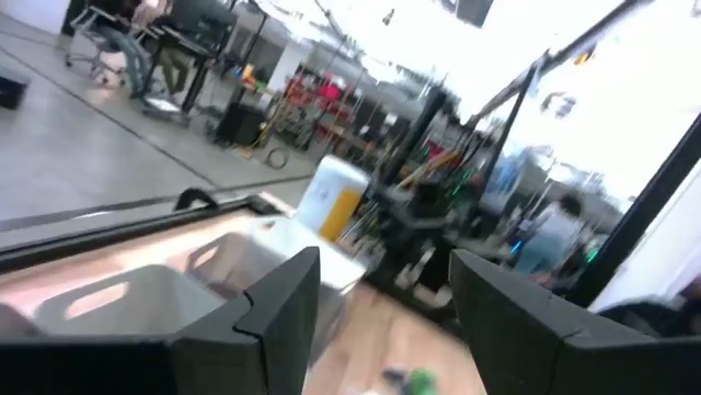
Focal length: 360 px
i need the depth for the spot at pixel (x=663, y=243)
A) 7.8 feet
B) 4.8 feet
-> A
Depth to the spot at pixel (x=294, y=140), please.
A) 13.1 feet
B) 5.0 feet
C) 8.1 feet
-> A
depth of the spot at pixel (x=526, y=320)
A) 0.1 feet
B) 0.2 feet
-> B
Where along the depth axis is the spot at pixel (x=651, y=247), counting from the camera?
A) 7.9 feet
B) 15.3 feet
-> A
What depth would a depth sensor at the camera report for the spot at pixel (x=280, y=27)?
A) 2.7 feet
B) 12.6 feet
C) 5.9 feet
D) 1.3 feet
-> B
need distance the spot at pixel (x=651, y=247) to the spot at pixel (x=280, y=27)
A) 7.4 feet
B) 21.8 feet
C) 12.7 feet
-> C
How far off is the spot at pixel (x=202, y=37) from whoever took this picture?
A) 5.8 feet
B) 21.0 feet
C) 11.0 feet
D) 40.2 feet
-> C
